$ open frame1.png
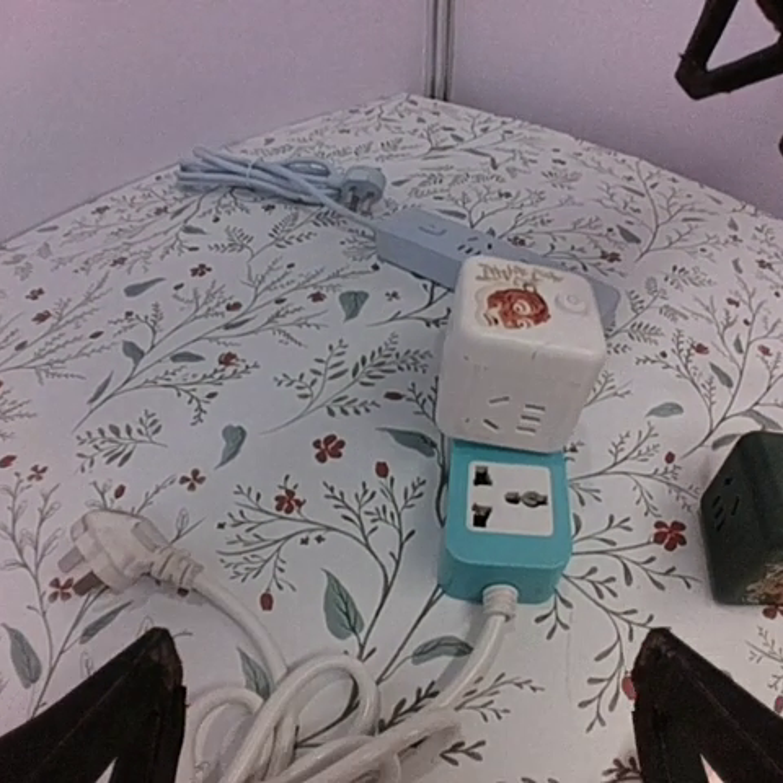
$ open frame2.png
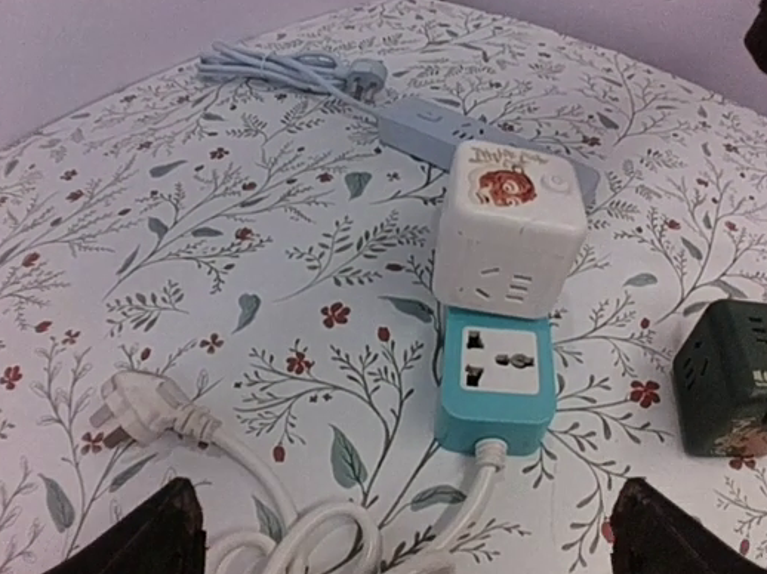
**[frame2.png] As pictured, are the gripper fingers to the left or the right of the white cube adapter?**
left

